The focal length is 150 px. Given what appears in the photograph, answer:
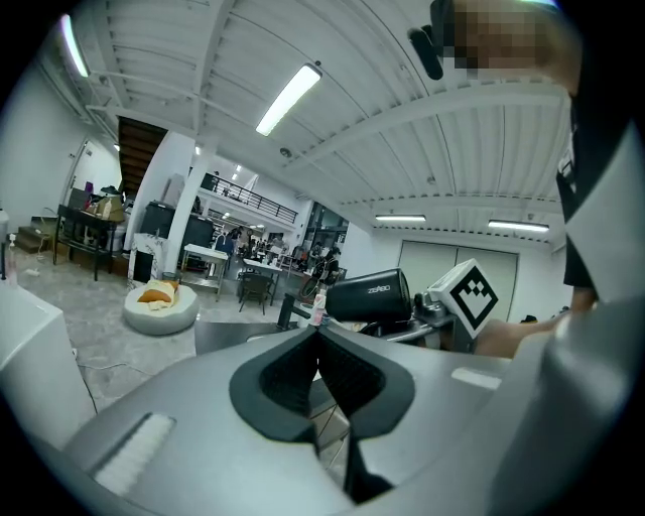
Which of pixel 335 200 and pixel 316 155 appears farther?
pixel 335 200

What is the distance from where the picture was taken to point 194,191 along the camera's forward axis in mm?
2049

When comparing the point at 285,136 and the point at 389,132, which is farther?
the point at 285,136

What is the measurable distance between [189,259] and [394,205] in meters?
4.33

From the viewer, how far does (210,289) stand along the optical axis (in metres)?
2.56

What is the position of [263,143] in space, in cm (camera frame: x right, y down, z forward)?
(-101.9, -203.2, 229.8)

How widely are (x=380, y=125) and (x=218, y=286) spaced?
327.2 cm

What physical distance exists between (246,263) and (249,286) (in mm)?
508

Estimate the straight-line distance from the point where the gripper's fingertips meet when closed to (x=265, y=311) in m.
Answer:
2.84

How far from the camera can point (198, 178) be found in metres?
2.06

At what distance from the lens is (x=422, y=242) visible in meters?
4.08

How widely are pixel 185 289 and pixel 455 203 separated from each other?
451.8cm

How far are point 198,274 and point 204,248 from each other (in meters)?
0.52

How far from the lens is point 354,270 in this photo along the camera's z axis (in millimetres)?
5169

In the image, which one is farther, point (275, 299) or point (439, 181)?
point (275, 299)

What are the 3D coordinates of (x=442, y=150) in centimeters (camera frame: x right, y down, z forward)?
(160.6, -137.0, 141.8)

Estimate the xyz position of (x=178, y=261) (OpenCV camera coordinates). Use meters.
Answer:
(-2.499, 0.109, 2.125)

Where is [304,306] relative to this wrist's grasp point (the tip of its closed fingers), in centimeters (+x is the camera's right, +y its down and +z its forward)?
(-9.0, 23.1, 70.1)

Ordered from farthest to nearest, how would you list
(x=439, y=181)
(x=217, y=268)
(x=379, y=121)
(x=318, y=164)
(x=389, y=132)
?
(x=217, y=268) > (x=318, y=164) > (x=439, y=181) > (x=389, y=132) > (x=379, y=121)

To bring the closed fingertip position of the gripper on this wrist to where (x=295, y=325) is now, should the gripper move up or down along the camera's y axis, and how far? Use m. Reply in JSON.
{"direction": "down", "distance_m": 0.331}

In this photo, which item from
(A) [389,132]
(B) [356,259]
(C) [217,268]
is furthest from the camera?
(B) [356,259]

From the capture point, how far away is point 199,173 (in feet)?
6.74

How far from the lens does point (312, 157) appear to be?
226.8cm

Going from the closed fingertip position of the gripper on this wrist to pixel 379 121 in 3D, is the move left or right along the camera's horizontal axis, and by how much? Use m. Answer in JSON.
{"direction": "right", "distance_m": 0.661}

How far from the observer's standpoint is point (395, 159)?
195.7 cm

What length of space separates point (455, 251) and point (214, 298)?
5.84 metres

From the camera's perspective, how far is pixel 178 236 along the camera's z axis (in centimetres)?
197.0
